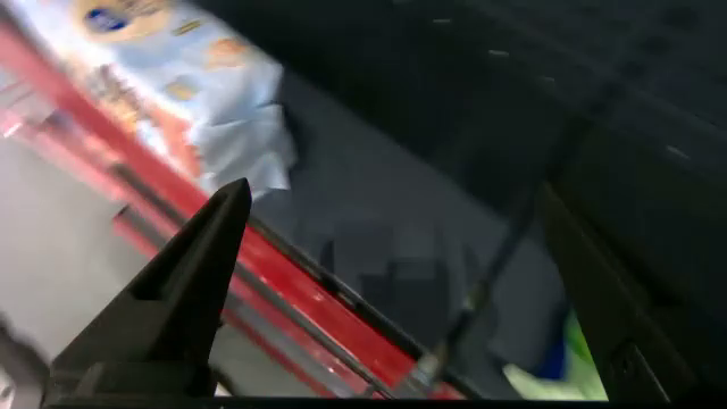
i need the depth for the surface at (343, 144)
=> Approximately 33.0 cm
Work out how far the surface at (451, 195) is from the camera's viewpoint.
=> Approximately 31.9 cm
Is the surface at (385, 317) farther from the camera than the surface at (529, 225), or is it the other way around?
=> The surface at (529, 225)
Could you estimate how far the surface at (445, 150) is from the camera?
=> Approximately 33.9 cm
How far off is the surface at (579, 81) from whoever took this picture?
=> Approximately 35.5 cm
